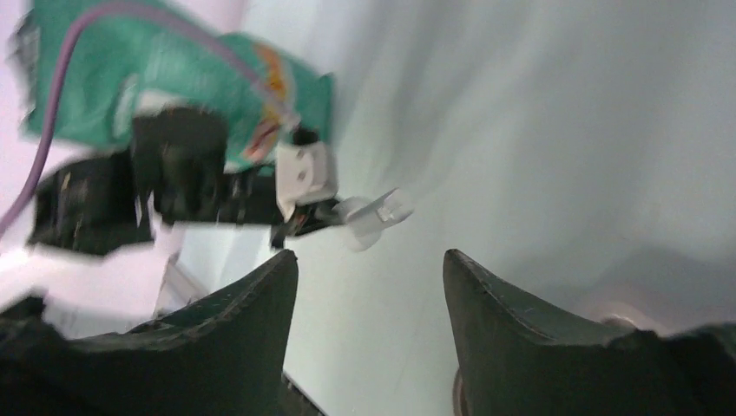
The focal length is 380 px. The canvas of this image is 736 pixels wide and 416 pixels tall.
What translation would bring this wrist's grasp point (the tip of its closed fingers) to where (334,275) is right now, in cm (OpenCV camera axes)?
(-5.5, 8.2, 41.3)

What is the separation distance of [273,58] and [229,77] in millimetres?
77

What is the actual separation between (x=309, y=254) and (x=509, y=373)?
0.545 m

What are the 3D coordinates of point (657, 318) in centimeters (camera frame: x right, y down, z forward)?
(21.5, 8.3, 27.8)

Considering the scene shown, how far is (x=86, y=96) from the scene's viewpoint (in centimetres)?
34.8

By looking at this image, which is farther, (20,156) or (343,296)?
(20,156)

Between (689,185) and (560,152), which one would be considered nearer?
(689,185)

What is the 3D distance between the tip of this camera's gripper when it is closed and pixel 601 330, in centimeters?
9.1

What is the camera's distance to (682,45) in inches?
12.76

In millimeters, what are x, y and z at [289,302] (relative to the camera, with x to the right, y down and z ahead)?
(-29, 33, 133)

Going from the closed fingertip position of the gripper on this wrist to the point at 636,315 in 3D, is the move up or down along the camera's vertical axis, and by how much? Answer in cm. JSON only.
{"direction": "down", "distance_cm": 6.4}

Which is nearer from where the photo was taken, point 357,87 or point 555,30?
point 555,30

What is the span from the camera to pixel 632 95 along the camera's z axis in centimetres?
34.3

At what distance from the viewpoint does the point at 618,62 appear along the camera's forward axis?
0.355 m

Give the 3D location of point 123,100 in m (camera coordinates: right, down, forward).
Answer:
(-0.246, -0.107, 0.367)

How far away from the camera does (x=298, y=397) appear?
0.578 meters

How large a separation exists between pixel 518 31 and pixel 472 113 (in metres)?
0.103

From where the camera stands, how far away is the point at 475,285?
0.102m

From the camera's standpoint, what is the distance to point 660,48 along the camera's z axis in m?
0.334

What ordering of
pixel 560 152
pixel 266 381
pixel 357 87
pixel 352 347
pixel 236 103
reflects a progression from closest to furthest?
1. pixel 266 381
2. pixel 560 152
3. pixel 236 103
4. pixel 352 347
5. pixel 357 87

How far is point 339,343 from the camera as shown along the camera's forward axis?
1.765ft

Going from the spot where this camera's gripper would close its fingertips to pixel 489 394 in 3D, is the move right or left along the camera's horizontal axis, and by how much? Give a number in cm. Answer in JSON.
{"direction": "right", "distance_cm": 3.0}

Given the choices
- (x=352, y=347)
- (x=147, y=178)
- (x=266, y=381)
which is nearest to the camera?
(x=266, y=381)

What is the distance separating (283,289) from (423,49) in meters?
0.467

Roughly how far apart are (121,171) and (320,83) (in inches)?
13.07

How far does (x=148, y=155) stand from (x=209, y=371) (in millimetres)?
262

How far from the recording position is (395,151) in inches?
20.40
